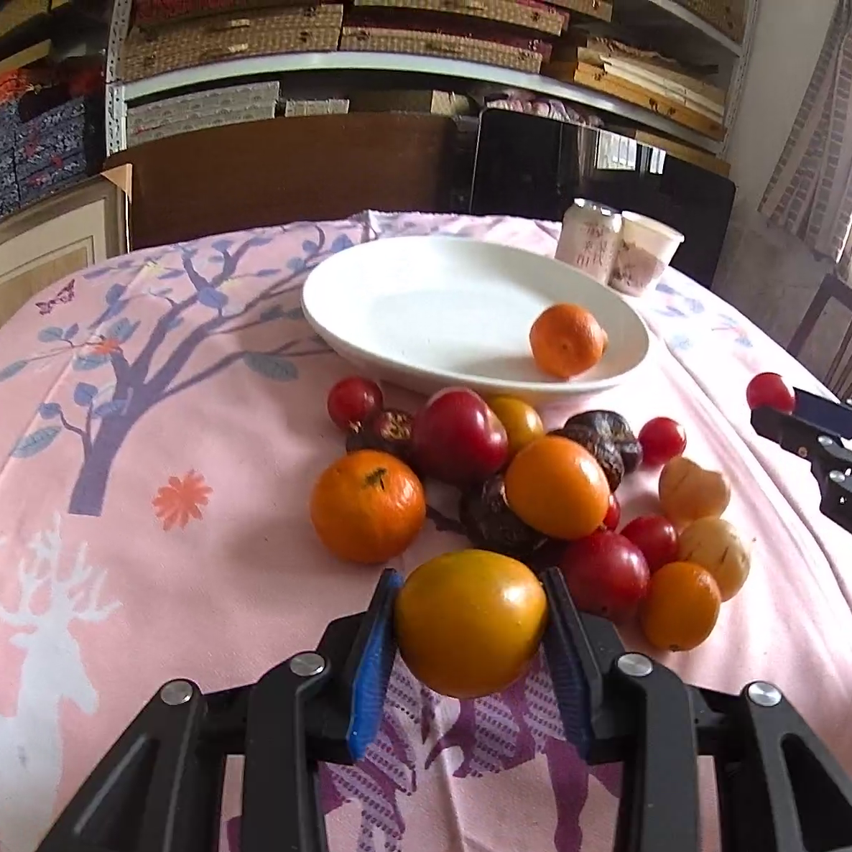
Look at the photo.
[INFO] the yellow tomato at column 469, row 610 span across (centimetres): 3.5
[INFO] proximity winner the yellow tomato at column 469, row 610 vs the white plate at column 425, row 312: yellow tomato
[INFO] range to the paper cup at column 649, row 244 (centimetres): 39.4
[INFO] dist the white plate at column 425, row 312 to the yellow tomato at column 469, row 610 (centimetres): 28.2
